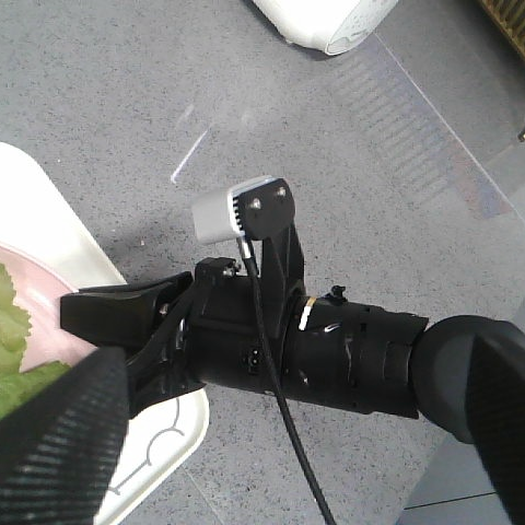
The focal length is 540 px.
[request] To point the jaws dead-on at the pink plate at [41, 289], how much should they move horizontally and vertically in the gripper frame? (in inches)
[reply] Move the gripper 5.9in to the left and 3.0in down.
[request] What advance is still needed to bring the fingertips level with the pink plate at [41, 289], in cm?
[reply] 19.7cm.
